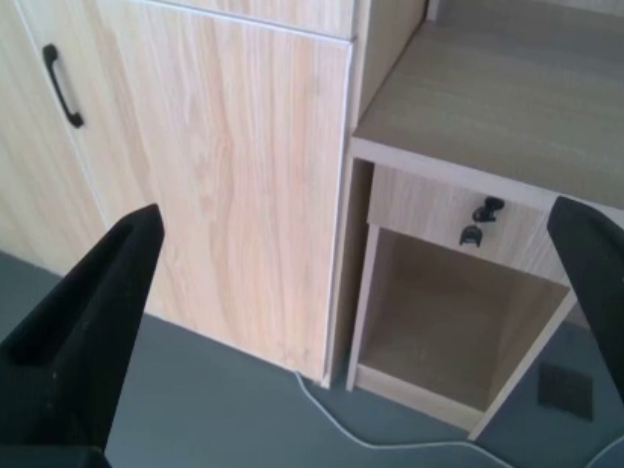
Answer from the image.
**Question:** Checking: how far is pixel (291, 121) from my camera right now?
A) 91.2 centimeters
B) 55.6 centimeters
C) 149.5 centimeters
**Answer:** B)

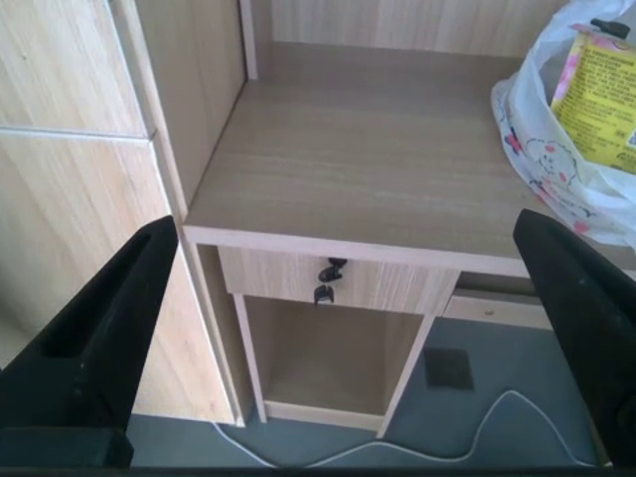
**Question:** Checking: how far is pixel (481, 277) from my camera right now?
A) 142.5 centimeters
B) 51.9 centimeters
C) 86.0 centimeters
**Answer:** B)

